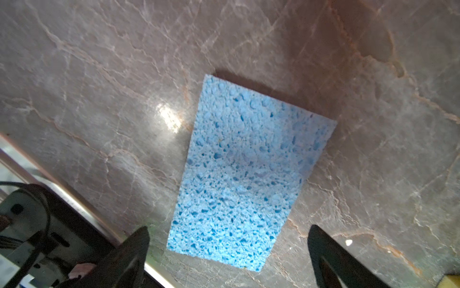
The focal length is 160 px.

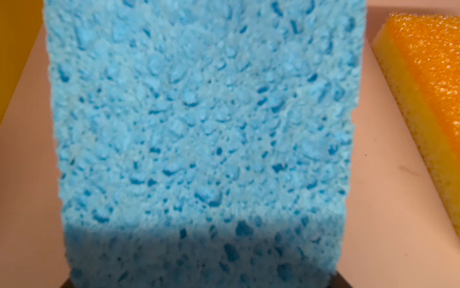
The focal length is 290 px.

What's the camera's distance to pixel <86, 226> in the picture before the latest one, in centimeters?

Pixel <86, 226> in the picture before the latest one sits about 14.0 cm away.

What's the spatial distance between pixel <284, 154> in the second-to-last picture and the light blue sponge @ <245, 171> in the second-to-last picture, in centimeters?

approx 2.5 cm

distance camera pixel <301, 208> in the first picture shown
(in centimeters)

12.5 cm or so.

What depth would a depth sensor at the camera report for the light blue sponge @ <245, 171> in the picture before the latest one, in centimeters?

Roughly 10.0 cm from the viewpoint.

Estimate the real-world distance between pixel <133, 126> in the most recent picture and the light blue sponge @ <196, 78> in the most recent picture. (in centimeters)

It's about 1.9 cm.

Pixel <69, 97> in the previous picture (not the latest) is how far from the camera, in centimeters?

Estimated at 10.0 cm.

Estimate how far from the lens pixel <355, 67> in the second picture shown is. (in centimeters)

6.6 cm from the camera.

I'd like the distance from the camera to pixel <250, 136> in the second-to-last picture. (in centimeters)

Somewhere near 9.2 cm.

